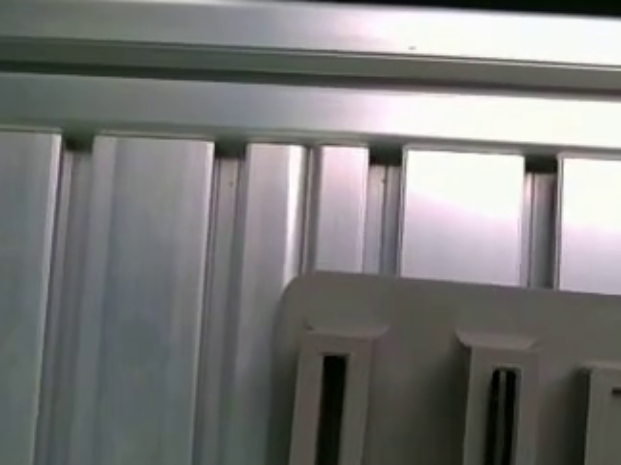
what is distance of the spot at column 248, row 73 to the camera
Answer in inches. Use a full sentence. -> The depth of the spot at column 248, row 73 is 7.8 in.
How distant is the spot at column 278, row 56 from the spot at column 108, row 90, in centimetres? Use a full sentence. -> The real-world distance between the spot at column 108, row 90 and the spot at column 278, row 56 is approximately 4.4 cm.
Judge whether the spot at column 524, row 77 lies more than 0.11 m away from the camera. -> Yes
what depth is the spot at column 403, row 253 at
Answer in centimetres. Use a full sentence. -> From the viewpoint of this photo, the spot at column 403, row 253 is 18.7 cm away.
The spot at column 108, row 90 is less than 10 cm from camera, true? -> No
